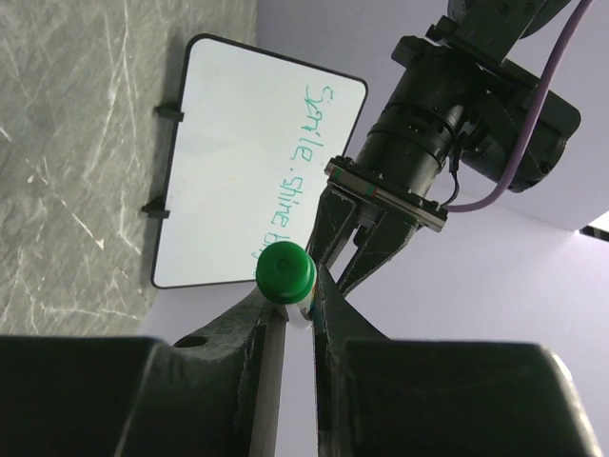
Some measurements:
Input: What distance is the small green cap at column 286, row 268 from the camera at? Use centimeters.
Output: About 10.2 cm from the camera.
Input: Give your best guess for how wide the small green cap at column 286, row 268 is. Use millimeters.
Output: Looks like 17 mm.
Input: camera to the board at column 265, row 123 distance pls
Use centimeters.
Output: Maybe 56.3 cm.
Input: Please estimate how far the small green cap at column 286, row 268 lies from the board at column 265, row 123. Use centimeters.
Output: My estimate is 49.5 cm.
